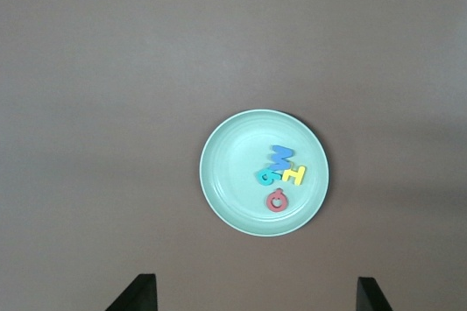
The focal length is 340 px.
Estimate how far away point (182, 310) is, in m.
0.61
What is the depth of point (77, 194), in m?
0.59
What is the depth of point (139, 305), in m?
0.13
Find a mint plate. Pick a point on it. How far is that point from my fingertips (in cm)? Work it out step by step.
Where the fingertips would meet: pixel (257, 294), depth: about 16.4 cm
Mint plate: pixel (229, 190), depth: about 55.1 cm
Forward = object depth - fingertip depth = 55.1 - 16.4 = 38.7 cm
Right of the fingertips: about -7.0 cm
Down from the fingertips: about -2.2 cm
Distance = sqrt(forward^2 + right^2 + down^2) = sqrt(38.7^2 + (-7.0)^2 + (-2.2)^2) = 39.4 cm
